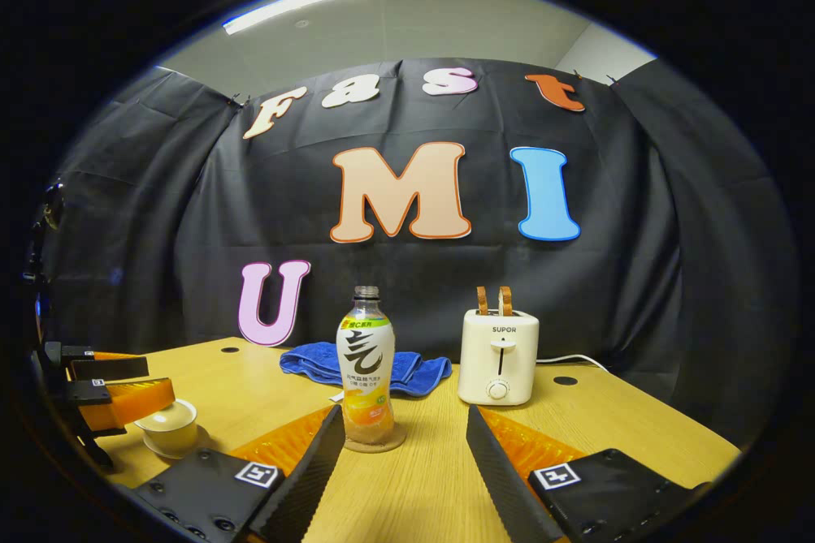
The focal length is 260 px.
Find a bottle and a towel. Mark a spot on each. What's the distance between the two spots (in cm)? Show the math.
Bottle: at (364, 331), depth ≈ 25.8 cm
Towel: at (309, 359), depth ≈ 52.9 cm
Offset across the image ≈ 21.4 cm
Depth offset = 52.9 - 25.8 = 27.1 cm
Distance = sqrt(offset across the image^2 + depth offset^2) = sqrt(21.4^2 + 27.1^2) = 34.5 cm
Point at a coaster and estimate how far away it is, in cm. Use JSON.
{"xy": [360, 447], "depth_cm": 27.3}
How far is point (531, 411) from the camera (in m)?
0.372
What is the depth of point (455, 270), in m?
0.650
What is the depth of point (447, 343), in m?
0.670
